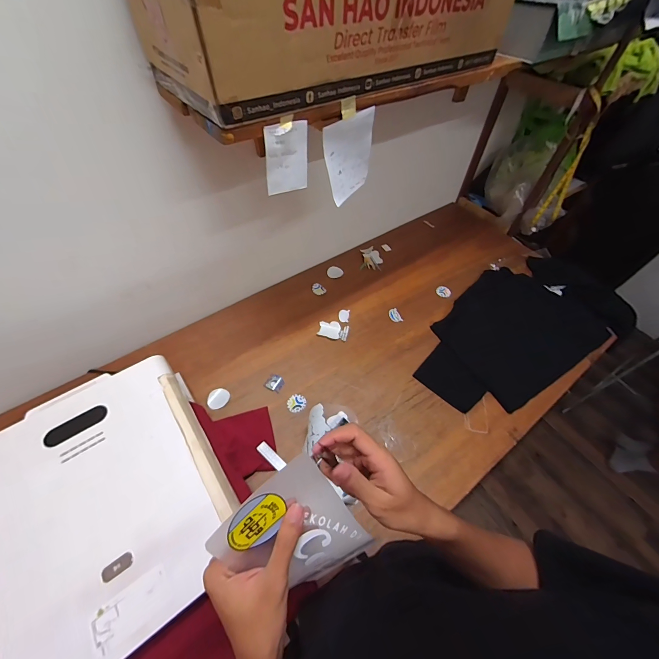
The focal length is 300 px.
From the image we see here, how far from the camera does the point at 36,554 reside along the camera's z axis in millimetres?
518

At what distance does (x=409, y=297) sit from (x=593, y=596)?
91.4cm

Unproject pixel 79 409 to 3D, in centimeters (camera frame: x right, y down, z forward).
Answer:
(-56.3, 18.0, 67.2)

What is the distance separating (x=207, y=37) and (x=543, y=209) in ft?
4.35

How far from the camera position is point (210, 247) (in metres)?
1.00

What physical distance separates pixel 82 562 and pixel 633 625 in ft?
2.47

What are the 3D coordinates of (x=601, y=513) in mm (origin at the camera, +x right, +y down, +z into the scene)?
(1355, 915, 1484)

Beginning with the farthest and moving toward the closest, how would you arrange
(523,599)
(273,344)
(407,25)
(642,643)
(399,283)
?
(399,283) → (273,344) → (407,25) → (523,599) → (642,643)

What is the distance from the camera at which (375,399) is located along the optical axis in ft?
2.93

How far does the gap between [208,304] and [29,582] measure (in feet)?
2.59

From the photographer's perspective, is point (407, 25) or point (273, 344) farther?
point (273, 344)

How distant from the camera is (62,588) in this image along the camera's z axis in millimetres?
495

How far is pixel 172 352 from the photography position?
1.01m

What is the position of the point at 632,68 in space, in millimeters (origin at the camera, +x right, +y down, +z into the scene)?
(982, -845, 965)

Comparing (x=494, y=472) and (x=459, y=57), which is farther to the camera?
(x=494, y=472)

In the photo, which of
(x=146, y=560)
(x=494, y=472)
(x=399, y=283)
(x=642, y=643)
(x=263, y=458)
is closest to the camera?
(x=642, y=643)

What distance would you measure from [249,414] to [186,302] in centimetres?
48.9

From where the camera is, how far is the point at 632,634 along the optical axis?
0.885ft

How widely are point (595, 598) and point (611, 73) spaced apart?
1.43m

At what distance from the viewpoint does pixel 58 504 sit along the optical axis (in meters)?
0.56

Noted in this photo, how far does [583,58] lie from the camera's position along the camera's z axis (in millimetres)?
987

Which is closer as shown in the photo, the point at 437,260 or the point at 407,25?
the point at 407,25

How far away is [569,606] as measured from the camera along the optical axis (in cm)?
30.3
